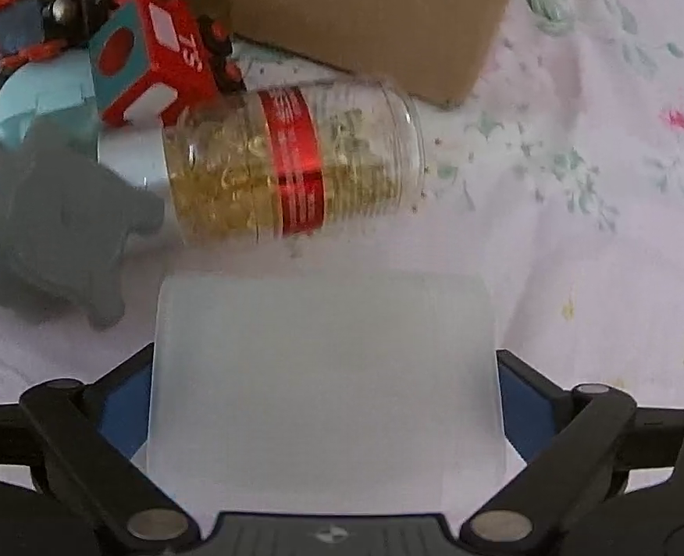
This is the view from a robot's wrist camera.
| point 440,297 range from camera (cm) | 13.2 |
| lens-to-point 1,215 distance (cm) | 11.5 |
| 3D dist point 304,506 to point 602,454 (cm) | 6.3 |
